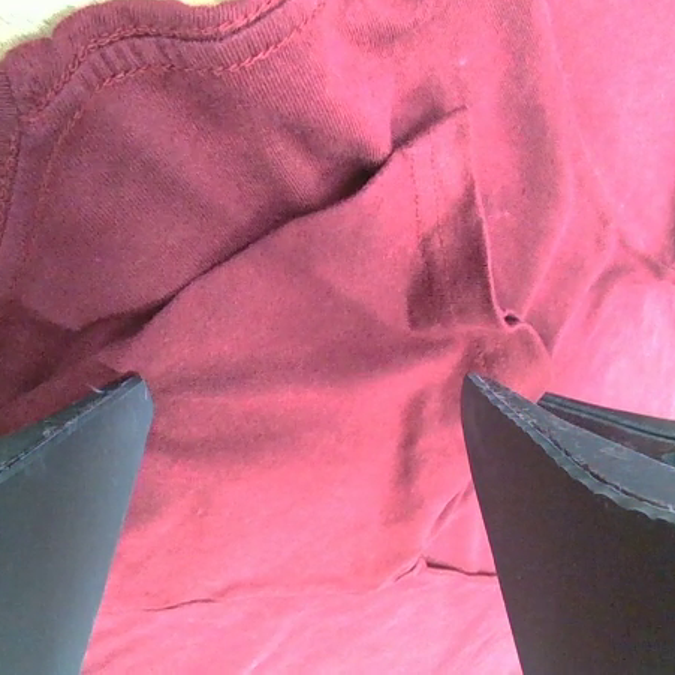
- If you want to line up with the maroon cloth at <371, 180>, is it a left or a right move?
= right
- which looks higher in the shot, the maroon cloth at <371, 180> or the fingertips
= the maroon cloth at <371, 180>
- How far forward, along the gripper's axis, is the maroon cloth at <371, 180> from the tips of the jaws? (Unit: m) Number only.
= 0.048
